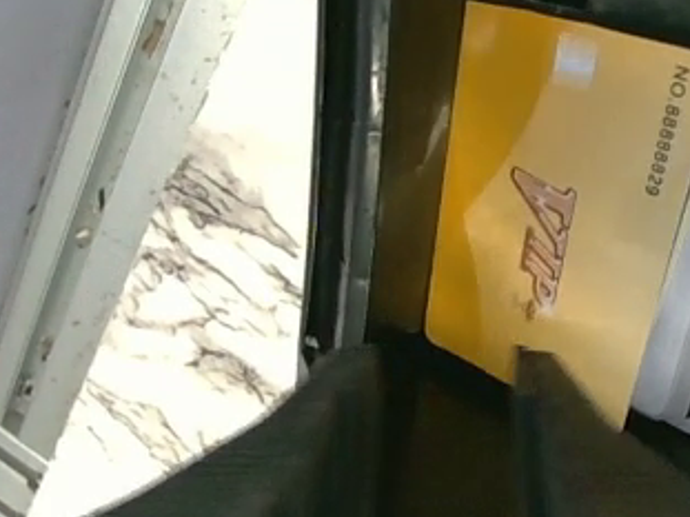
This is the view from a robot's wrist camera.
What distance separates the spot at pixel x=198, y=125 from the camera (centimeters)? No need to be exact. 23 cm.
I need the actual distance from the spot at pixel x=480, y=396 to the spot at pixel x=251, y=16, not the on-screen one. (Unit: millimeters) 105 mm.
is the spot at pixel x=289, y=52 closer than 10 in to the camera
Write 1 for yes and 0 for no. 1
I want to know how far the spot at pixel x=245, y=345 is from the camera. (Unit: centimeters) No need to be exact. 26 cm.
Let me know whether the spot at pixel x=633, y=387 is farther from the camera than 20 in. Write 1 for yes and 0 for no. 0
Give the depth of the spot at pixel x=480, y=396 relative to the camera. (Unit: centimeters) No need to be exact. 19 cm.
